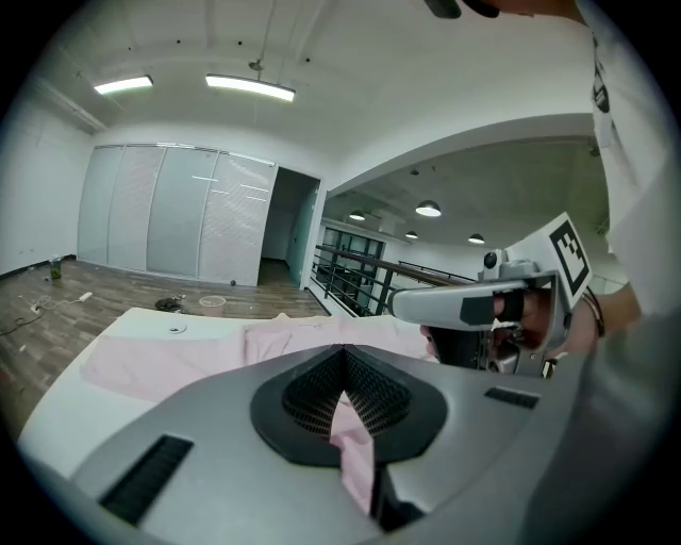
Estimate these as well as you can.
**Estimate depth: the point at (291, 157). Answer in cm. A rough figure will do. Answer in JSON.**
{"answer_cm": 259}

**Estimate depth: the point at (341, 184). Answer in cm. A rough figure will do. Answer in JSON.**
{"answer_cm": 265}

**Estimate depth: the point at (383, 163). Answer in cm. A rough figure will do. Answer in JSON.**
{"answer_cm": 172}

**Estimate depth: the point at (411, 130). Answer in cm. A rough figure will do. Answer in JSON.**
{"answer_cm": 136}

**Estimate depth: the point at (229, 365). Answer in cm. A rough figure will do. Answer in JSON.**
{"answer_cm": 27}

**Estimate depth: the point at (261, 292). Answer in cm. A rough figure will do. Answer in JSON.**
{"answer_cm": 265}

